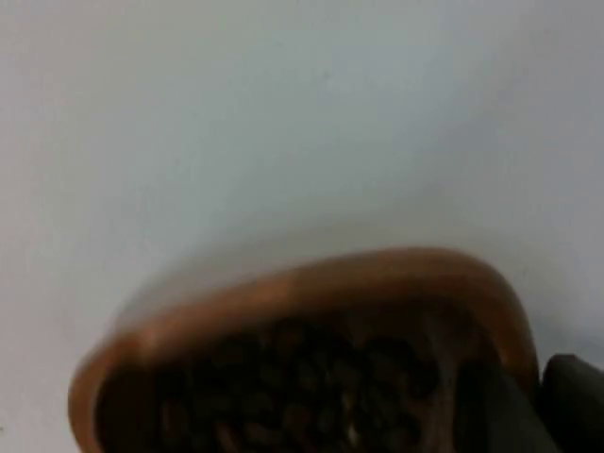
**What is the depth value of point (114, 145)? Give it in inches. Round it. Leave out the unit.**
5

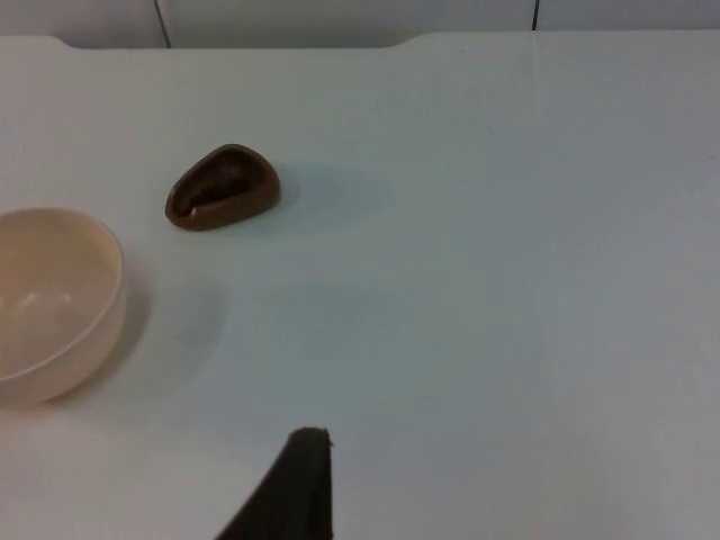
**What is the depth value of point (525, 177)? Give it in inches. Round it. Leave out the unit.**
23

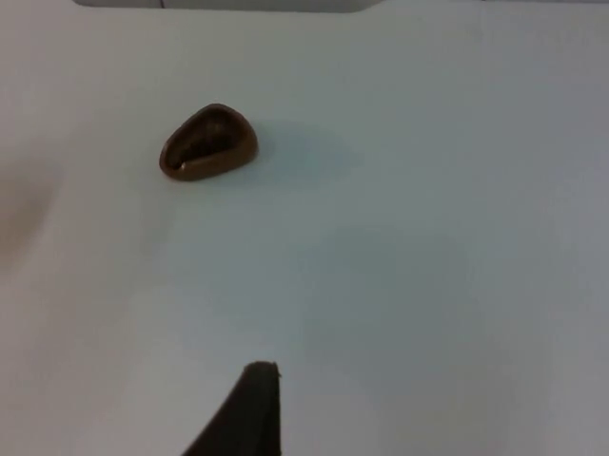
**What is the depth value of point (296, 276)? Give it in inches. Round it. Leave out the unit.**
19

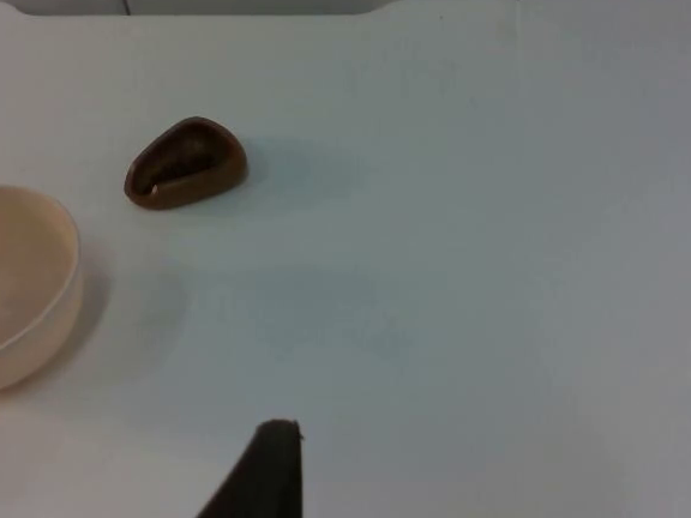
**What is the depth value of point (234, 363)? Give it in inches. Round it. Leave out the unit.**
18

